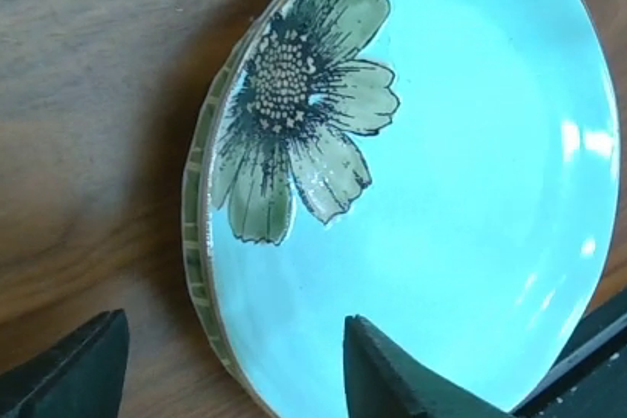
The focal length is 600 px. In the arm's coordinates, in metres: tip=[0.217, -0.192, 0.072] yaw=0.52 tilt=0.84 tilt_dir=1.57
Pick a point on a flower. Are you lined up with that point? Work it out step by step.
Flower: at (308, 93)
Where the gripper would land, going straight down: (150, 276)
Gap right in the image ≈ 0.046 m
Gap up in the image ≈ 0.061 m
Image right, in the arm's axes = (cos(yaw), sin(yaw)) = (cos(0.52), sin(0.52)) = (0.868, 0.497)
Image up, in the arm's axes = (-sin(yaw), cos(yaw)) = (-0.497, 0.868)
Move = gap right · image right + gap up · image up = 0.046 · (0.868, 0.497) + 0.061 · (-0.497, 0.868) = (0.010, 0.076) m
Goal = tip + move = (0.217, -0.192) + (0.010, 0.076) = (0.227, -0.116) m
Distance to move = √(0.010² + 0.076²) = 0.077 m
Lined up (within 0.02 m)? 0.077 ≥ 0.02, so no
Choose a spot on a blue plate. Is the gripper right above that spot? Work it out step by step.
Blue plate: at (403, 165)
Where the gripper would land, going straight down: (150, 276)
Gap right in the image ≈ 0.095 m
Gap up in the image ≈ 0.037 m
Image right, in the arm's axes = (cos(yaw), sin(yaw)) = (cos(0.52), sin(0.52)) = (0.868, 0.497)
Image up, in the arm's axes = (-sin(yaw), cos(yaw)) = (-0.497, 0.868)
Move = gap right · image right + gap up · image up = 0.095 · (0.868, 0.497) + 0.037 · (-0.497, 0.868) = (0.064, 0.079) m
Goal = tip + move = (0.217, -0.192) + (0.064, 0.079) = (0.281, -0.113) m
Distance to move = √(0.064² + 0.079²) = 0.102 m
Lined up (within 0.02 m)? 0.102 ≥ 0.02, so no
